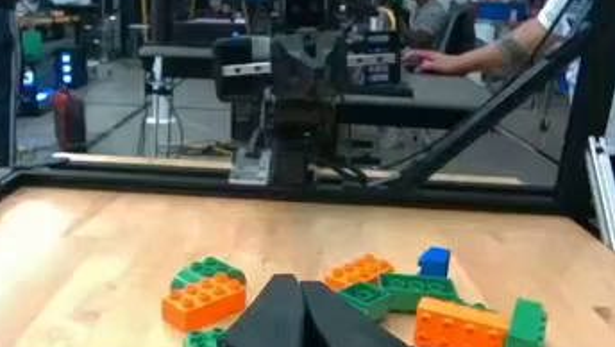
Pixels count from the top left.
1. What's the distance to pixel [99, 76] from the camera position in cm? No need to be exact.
~406 cm
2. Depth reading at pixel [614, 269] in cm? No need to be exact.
~63 cm
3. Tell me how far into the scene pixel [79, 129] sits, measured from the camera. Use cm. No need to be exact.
~272 cm
